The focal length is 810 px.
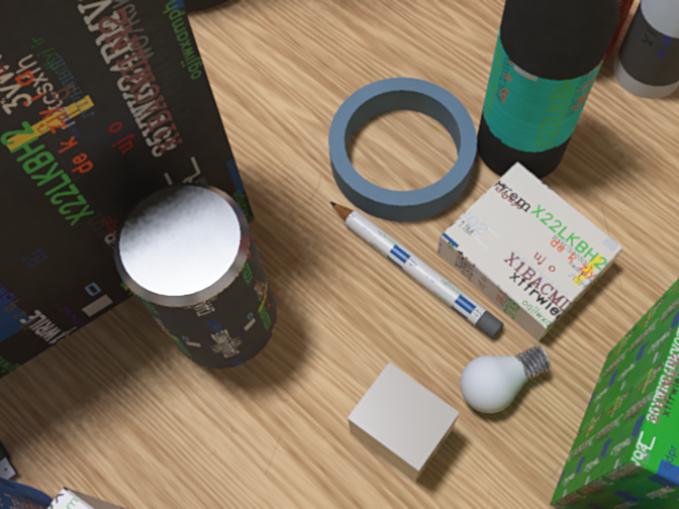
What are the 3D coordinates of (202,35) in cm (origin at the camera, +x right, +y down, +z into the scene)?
(-9.9, -15.9, 59.1)

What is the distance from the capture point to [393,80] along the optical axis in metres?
0.540

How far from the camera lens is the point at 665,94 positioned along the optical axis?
0.551 metres

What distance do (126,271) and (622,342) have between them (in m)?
0.269

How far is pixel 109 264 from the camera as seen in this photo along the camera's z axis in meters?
0.466

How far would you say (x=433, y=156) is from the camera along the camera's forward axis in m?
0.544

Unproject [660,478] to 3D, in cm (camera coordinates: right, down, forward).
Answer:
(12.4, 8.6, 30.6)

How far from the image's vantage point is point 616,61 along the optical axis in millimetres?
557

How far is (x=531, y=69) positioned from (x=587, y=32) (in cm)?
3.7

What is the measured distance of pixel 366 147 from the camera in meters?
0.548

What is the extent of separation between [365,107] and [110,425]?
25.8 centimetres

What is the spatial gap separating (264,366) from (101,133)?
0.598 ft

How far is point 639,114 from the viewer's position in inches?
21.63

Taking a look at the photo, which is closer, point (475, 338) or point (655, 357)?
point (655, 357)

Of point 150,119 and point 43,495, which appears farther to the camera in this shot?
point 43,495

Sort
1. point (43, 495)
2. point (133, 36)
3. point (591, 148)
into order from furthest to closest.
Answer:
point (591, 148)
point (43, 495)
point (133, 36)

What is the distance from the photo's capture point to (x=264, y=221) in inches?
20.87
